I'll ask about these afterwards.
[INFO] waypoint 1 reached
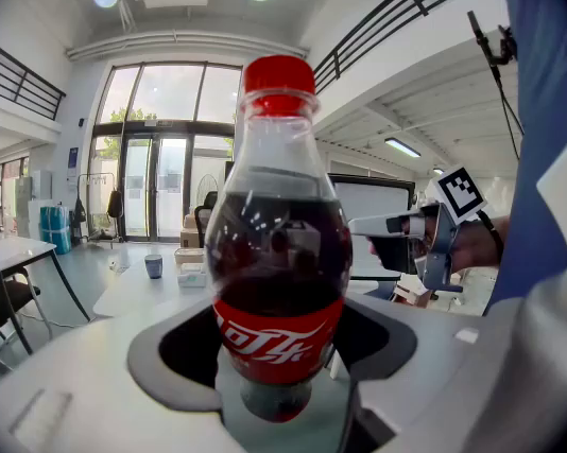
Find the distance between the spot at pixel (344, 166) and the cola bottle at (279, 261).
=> 4.39 m
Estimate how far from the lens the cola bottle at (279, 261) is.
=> 0.06 m
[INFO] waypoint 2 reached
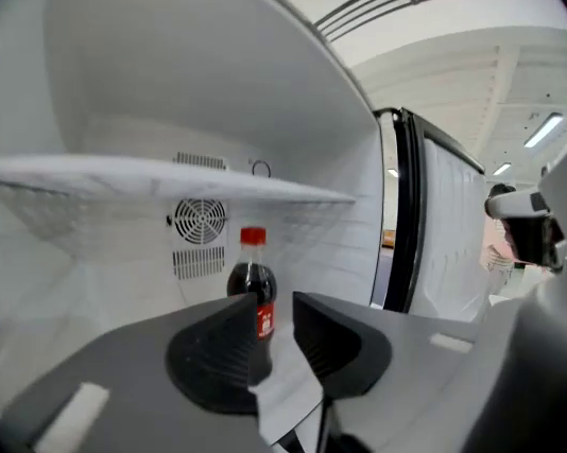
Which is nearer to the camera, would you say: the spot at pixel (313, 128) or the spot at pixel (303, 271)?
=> the spot at pixel (313, 128)
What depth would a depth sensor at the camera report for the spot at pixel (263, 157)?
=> 0.31 m
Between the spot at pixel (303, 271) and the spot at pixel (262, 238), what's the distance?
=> 0.18 m
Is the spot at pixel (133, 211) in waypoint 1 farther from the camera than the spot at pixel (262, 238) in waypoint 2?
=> yes
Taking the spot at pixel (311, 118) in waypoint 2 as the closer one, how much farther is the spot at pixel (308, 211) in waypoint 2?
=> 0.11 m
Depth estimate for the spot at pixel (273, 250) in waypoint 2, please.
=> 0.35 m
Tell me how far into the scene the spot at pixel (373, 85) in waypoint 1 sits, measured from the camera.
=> 1.20 m
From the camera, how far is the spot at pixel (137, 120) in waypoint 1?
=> 2.28 m
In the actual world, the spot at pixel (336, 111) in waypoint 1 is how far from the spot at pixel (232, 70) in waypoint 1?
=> 3.01 m
